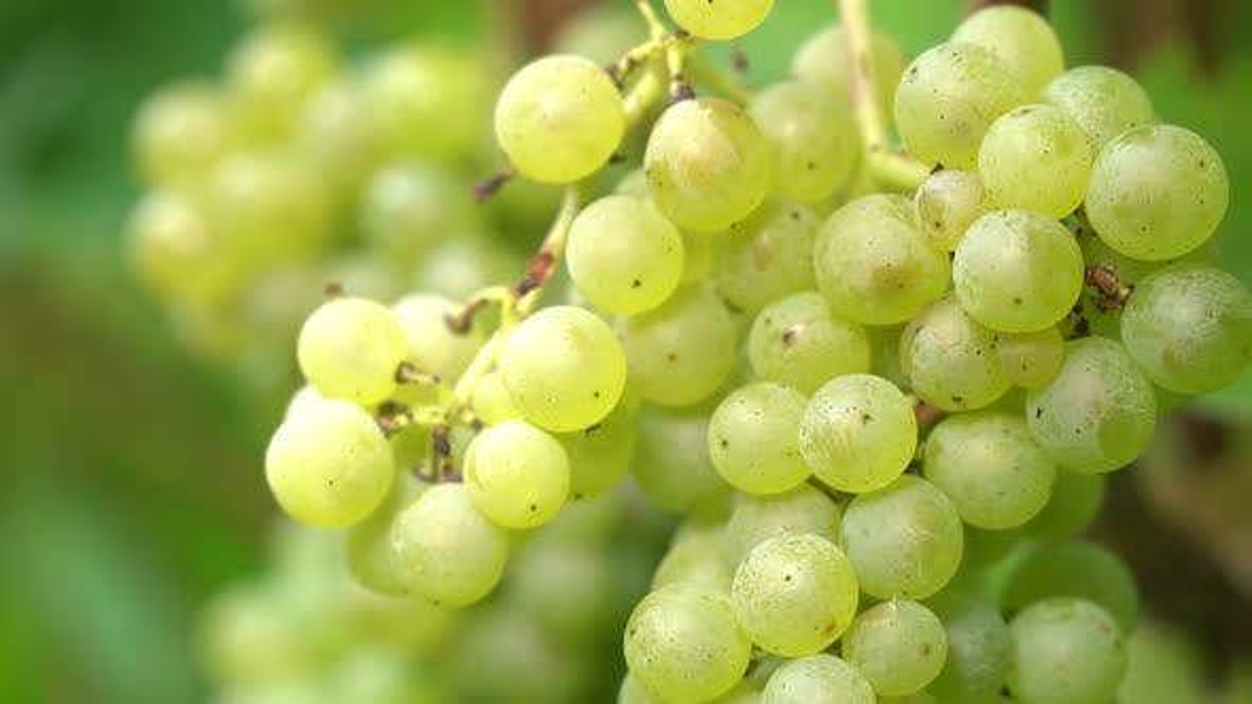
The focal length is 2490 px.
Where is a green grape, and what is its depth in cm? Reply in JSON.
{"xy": [1074, 579], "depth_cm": 29.6}
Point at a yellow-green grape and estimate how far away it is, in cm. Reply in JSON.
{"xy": [1157, 191], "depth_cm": 26.1}
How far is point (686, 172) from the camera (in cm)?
27.7
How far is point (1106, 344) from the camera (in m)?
0.270
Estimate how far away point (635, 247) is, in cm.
27.8
